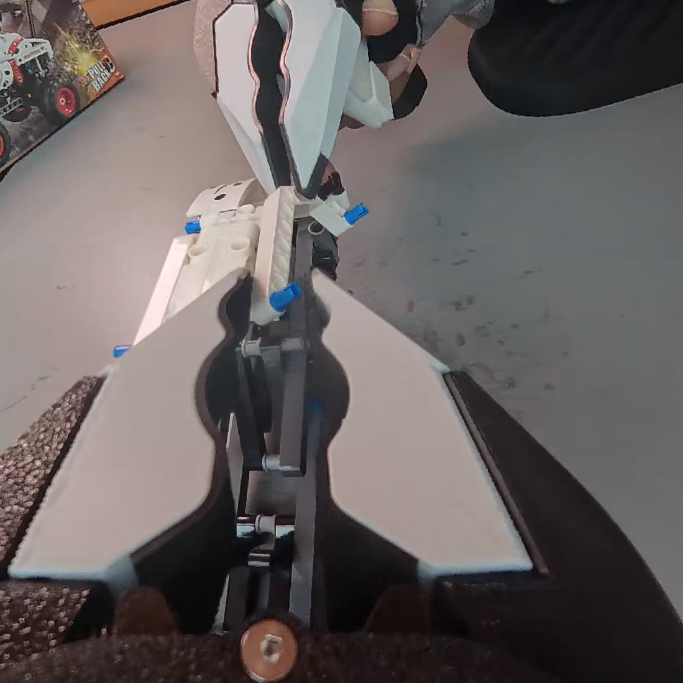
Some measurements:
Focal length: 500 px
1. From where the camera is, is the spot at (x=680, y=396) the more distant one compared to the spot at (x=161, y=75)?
No
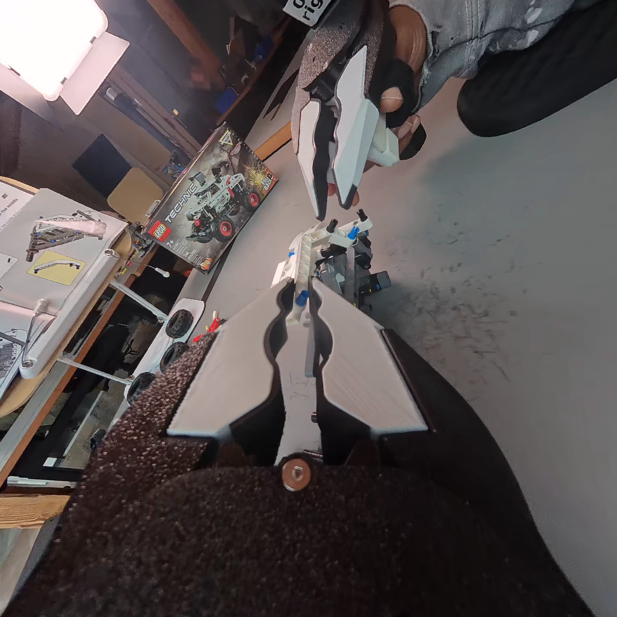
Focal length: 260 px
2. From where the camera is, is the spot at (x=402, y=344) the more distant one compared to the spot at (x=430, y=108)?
No
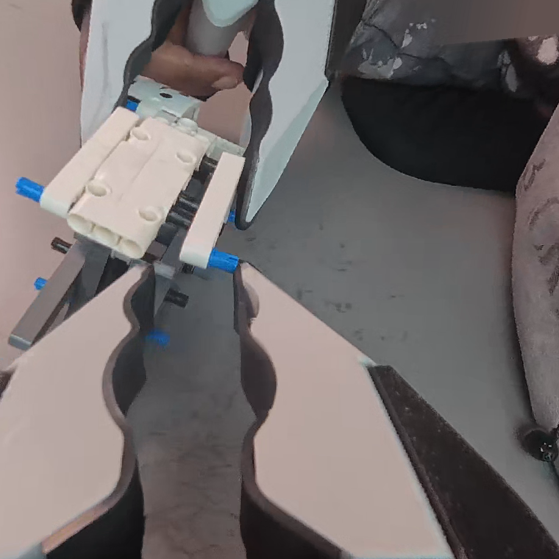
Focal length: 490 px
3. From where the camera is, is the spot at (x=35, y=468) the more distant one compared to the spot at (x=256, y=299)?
No
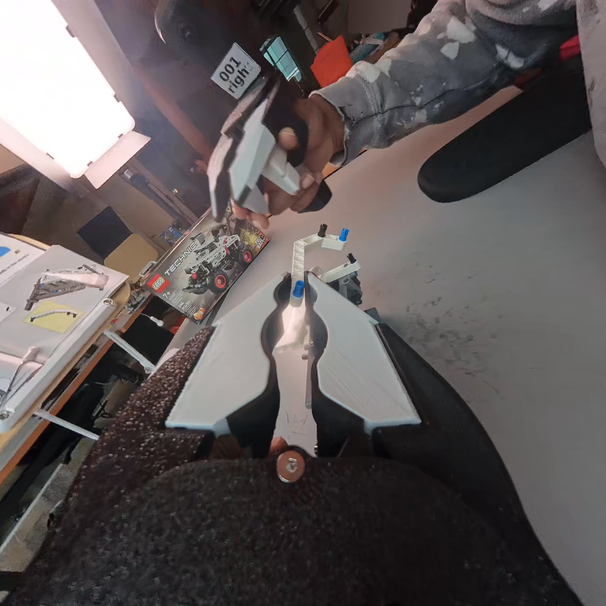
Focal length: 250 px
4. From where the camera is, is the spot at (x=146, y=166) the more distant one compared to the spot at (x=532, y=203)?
Yes
